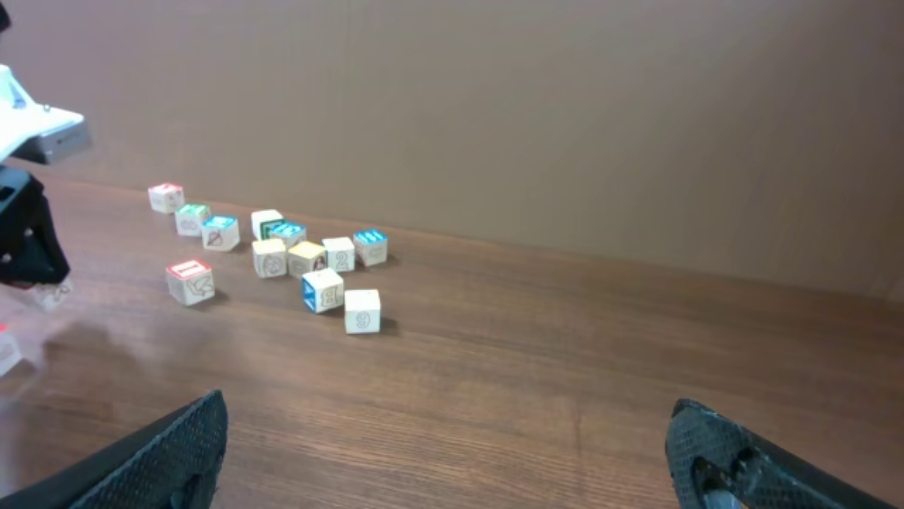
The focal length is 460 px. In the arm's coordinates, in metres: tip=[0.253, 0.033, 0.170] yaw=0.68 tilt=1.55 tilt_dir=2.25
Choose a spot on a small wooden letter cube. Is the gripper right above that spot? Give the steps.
Small wooden letter cube: at (341, 248)
Going straight down, the gripper lands: below the picture
Error right in the picture ~ -0.104 m
Error up in the picture ~ 0.386 m
Picture right, in the arm's axes = (cos(yaw), sin(yaw)) = (cos(0.68), sin(0.68)) = (0.778, 0.629)
Picture up, in the arm's axes = (-sin(yaw), cos(yaw)) = (-0.629, 0.778)
Move = error right * picture right + error up * picture up = -0.104 * (0.778, 0.629) + 0.386 * (-0.629, 0.778) = (-0.324, 0.235) m
Target = tip + move = (0.253, 0.033) + (-0.324, 0.235) = (-0.071, 0.268) m
Length of the move = sqrt((-0.324)**2 + 0.235**2) = 0.400 m
Lined up (within 0.02 m)? 0.400 >= 0.02, so no
